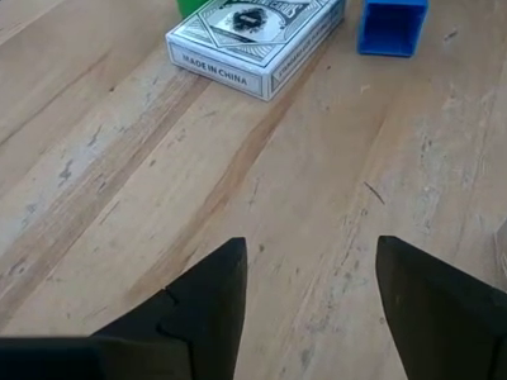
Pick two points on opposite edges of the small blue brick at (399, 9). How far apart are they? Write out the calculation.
Real size ≈ 3.2 cm
Endpoints: (364, 5), (426, 13)
Size in the image = √((426 - 364)² + (13 - 5)²) = 63 px
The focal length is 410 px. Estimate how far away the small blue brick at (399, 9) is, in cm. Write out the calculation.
Distance = focal length · real size / size in the image = 410 · 3.2 / 63 = 20.8 cm
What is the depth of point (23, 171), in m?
0.189
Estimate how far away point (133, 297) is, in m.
0.151
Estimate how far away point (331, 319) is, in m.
0.143
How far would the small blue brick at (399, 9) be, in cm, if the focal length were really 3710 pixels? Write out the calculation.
Distance = focal length · real size / size in the image = 3710 · 3.2 / 63 = 188.4 cm
